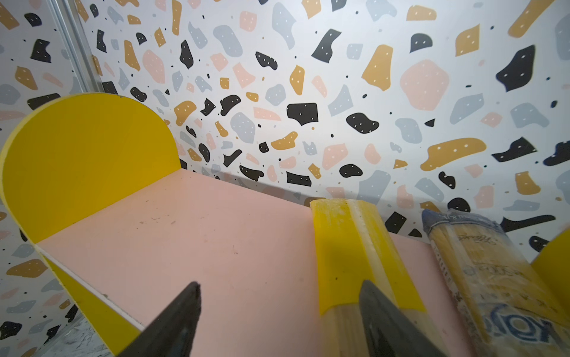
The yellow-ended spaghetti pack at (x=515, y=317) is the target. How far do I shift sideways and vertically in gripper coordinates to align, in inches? Shift 6.4 in right and 2.2 in down.
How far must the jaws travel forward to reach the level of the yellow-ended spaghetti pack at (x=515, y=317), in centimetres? It's 1.9 cm.
